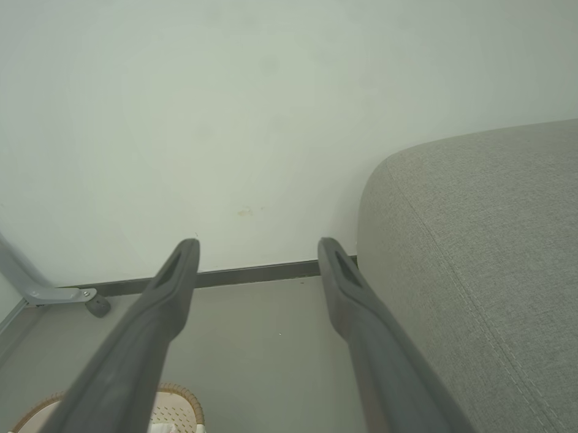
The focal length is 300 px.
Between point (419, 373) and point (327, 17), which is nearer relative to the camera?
point (419, 373)

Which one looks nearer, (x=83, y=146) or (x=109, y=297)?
(x=83, y=146)

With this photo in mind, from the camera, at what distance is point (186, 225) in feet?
2.17

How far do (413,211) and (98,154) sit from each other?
1.892 feet

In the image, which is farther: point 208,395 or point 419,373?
point 208,395

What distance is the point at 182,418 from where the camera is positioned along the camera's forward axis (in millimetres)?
415

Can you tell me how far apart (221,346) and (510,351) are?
0.54 metres

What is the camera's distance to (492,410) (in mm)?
193

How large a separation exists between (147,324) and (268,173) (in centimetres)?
53.5

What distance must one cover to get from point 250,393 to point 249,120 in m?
0.50

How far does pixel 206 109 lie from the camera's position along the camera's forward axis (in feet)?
1.74

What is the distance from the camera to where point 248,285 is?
2.452 feet

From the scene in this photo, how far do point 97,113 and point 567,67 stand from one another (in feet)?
2.61

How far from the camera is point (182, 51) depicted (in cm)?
48.3

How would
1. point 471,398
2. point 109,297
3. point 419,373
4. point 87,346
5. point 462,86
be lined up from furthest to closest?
point 109,297 > point 87,346 > point 462,86 > point 471,398 > point 419,373

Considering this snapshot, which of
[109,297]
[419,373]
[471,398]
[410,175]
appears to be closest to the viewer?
[419,373]

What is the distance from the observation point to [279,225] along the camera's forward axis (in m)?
0.66

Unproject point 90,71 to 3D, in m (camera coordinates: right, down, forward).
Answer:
(-0.338, -0.248, 0.495)

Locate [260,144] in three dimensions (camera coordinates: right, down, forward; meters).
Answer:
(-0.053, -0.134, 0.564)

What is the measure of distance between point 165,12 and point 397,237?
1.545 ft

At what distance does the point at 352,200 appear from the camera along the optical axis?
62.4 centimetres

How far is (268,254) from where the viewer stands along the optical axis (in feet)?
2.31

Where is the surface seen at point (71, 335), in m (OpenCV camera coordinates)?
(-0.543, 0.297, 0.678)
